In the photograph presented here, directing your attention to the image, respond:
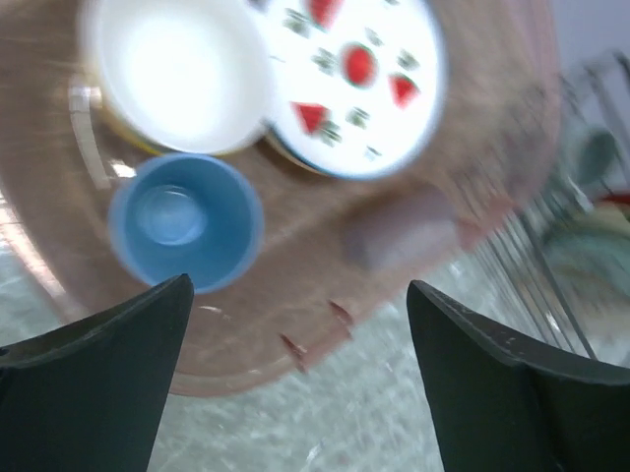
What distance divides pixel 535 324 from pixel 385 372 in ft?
1.00

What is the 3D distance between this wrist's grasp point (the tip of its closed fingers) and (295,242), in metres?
0.27

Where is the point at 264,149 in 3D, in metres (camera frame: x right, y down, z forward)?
(-0.050, -0.089, 0.388)

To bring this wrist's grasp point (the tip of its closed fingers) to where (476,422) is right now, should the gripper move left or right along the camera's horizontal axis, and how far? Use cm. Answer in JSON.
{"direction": "right", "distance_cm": 4.2}

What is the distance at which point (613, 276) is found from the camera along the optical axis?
0.51 m

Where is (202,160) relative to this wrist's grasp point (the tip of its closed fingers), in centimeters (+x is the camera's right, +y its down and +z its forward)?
(-6.4, -6.7, 9.3)

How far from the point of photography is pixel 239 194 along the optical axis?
255 mm

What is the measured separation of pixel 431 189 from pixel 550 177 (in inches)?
6.84

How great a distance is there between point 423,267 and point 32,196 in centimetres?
42.5

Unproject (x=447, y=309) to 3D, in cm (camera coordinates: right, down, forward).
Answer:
(3.7, 2.0, 10.6)

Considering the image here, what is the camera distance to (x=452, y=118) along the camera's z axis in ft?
1.62

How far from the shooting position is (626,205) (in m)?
0.52

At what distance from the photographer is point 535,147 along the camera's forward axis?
497 mm

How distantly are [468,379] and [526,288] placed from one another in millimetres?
586

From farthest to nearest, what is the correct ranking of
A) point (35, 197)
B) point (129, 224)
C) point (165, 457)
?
point (165, 457), point (35, 197), point (129, 224)

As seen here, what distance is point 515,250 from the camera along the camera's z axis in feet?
1.90

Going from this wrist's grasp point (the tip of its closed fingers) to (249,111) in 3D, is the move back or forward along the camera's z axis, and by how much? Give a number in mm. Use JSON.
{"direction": "forward", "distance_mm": 127}

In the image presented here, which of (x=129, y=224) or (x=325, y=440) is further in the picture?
(x=325, y=440)

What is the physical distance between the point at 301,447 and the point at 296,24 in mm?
452

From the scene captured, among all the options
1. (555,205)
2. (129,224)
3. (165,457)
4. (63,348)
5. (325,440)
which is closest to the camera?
(63,348)

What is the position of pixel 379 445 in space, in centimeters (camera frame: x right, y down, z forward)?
(8.7, 27.5, 50.7)

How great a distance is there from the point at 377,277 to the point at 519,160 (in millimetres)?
260

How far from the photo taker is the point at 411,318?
14.1 cm

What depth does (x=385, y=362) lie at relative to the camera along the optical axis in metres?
0.49

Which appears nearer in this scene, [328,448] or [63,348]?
[63,348]

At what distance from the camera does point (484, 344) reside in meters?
0.08

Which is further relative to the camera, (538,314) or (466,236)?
(538,314)
